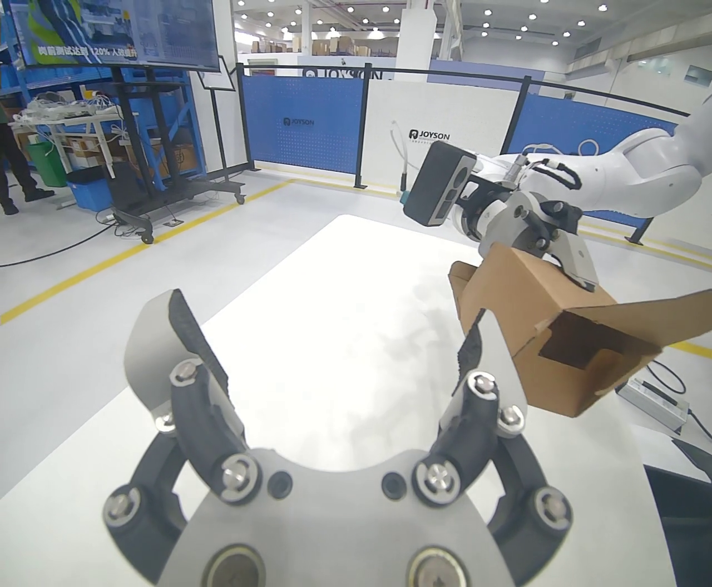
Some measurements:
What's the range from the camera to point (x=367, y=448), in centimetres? Maybe 27.6cm.
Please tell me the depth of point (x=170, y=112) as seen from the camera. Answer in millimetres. Its depth is about 2318mm.
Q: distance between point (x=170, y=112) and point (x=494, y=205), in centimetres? Around 311.6cm, point to point.
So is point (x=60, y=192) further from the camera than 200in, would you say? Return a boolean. false
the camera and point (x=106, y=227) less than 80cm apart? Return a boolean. false
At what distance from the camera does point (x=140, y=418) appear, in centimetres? 27.4cm, roughly.
